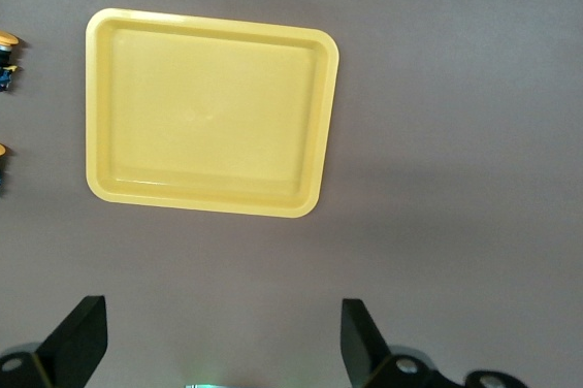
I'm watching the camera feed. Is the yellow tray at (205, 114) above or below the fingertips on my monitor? Above.
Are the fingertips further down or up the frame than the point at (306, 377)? Up.
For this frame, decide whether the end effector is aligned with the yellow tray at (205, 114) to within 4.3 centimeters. No.
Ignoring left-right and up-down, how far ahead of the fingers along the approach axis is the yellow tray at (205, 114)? 42.3 centimeters.
